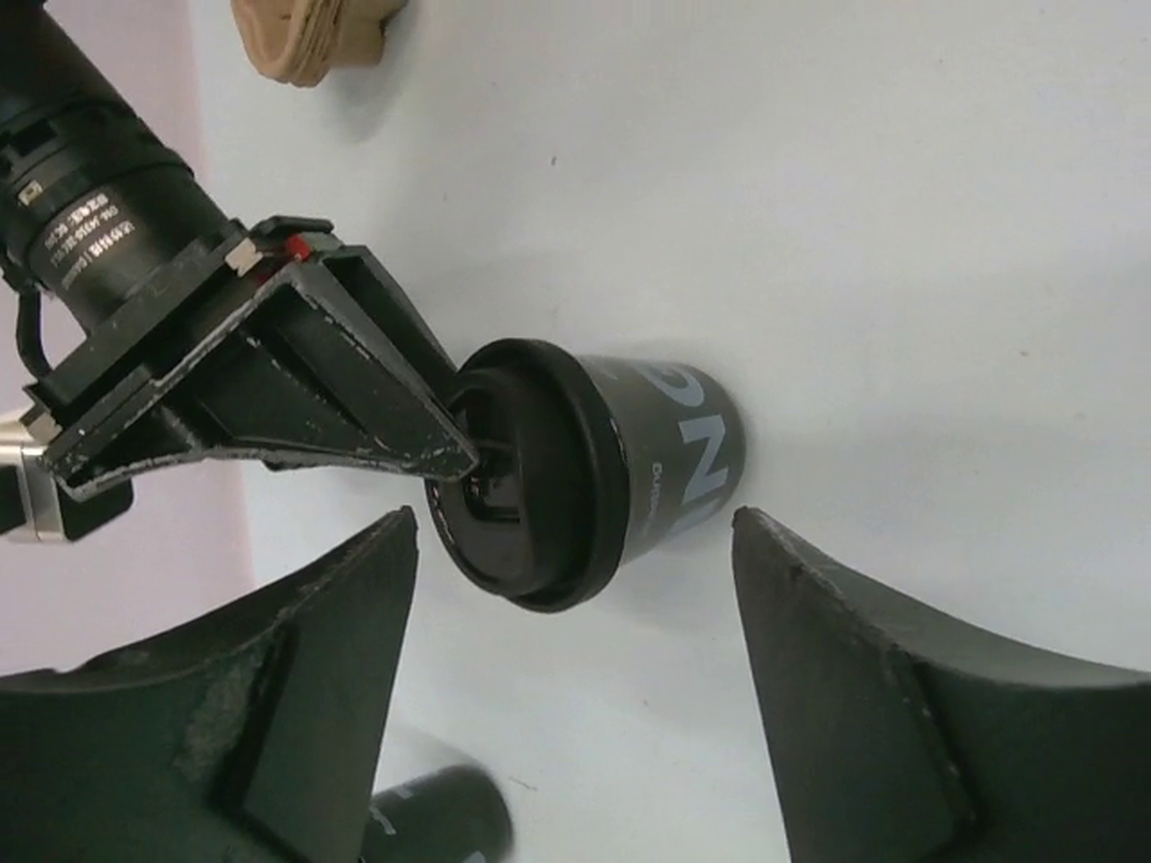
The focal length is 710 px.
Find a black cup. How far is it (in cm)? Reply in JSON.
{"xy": [608, 453], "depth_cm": 19.5}
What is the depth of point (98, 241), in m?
0.21
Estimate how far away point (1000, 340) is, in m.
0.20
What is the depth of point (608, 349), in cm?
31.5
